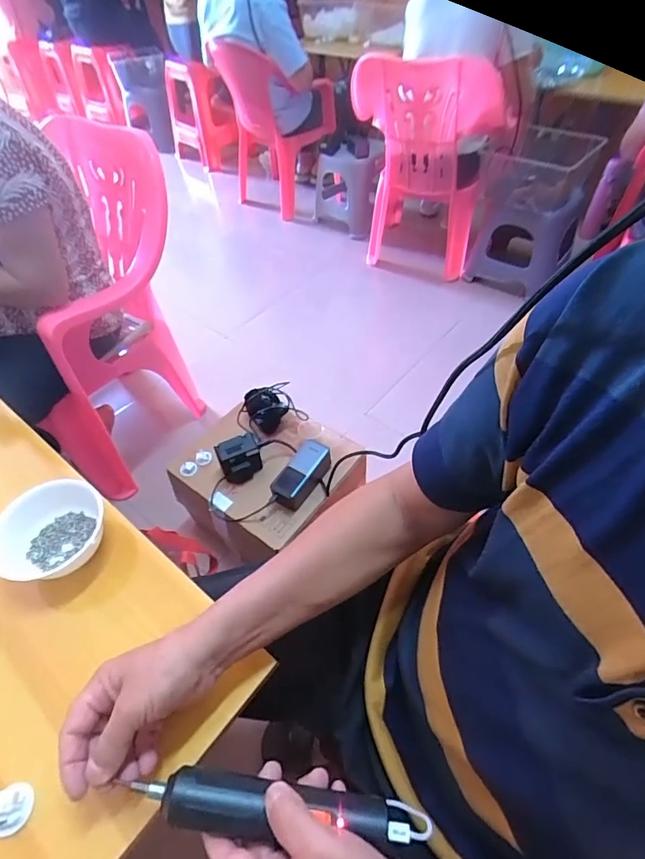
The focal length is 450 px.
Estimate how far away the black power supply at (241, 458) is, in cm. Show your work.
Endpoints: (233, 437), (249, 480)
Real size: about 8.9 cm
Apparent size = sqrt((249 - 233)^2 + (480 - 437)^2) = 46 px
Depth = focal length * real size / apparent size = 450 * 8.9 / 46 = 87.1 cm
